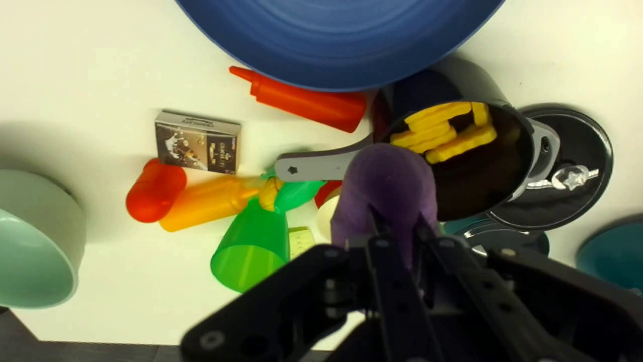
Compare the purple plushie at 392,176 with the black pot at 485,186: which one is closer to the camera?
Going with the purple plushie.
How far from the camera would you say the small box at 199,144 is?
It's roughly 339 mm from the lens.
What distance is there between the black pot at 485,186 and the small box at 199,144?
Close to 256 mm.
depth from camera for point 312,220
410 mm, roughly.
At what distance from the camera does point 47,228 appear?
The camera is 332 mm from point 47,228.
